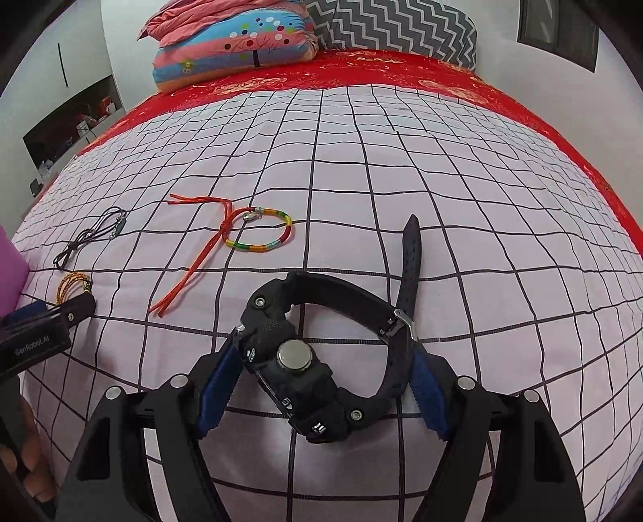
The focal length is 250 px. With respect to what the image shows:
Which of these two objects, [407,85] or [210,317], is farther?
[407,85]

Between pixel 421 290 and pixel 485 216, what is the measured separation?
0.323 ft

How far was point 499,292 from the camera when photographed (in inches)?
4.85

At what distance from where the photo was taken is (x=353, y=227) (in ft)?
0.518

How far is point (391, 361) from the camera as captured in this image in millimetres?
103

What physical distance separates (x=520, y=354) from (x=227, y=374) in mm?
149

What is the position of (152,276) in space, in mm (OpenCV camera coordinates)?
(-115, 2, 138)

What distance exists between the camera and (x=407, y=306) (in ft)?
0.393

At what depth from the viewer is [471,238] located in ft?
0.490

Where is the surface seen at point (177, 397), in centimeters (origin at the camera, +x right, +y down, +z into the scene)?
(-4.7, 4.0, 6.3)

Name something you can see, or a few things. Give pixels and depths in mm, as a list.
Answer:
- black watch (310, 378): 67 mm

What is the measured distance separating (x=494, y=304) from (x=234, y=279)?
15.4 centimetres

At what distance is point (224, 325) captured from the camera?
0.395 feet

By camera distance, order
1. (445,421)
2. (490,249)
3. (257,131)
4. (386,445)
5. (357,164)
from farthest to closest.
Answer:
(257,131) > (357,164) > (490,249) > (386,445) > (445,421)

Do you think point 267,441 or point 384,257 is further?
point 384,257

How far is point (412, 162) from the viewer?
0.683 ft

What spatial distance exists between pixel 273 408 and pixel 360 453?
4.4 cm

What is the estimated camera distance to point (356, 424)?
0.231 ft
